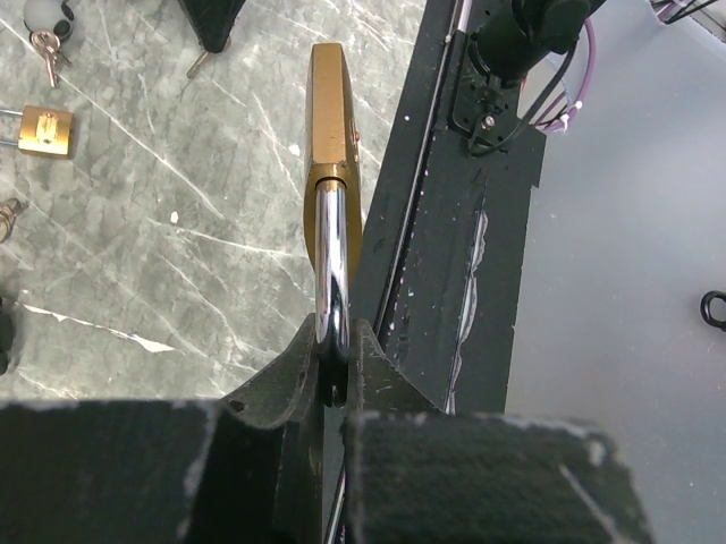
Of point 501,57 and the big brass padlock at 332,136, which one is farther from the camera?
point 501,57
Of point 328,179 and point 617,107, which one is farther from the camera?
point 617,107
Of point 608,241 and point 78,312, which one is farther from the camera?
point 608,241
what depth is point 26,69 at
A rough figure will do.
29 cm
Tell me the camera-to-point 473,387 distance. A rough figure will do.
36 cm
